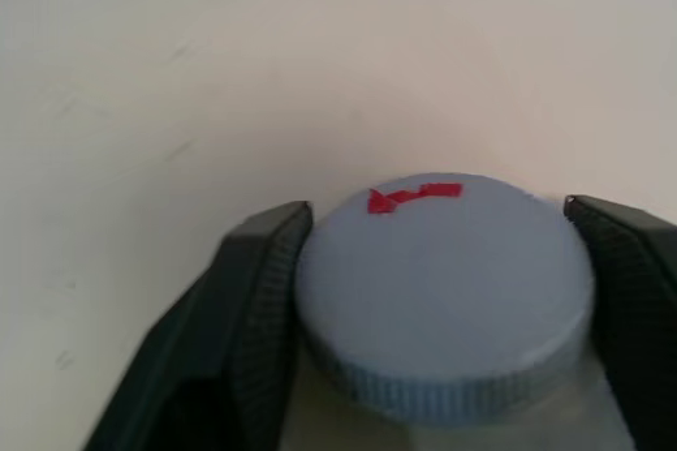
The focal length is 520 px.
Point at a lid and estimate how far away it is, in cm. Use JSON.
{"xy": [442, 295], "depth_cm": 7.5}
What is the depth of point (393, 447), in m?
0.081
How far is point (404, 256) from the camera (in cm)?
8.1
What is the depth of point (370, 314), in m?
0.074
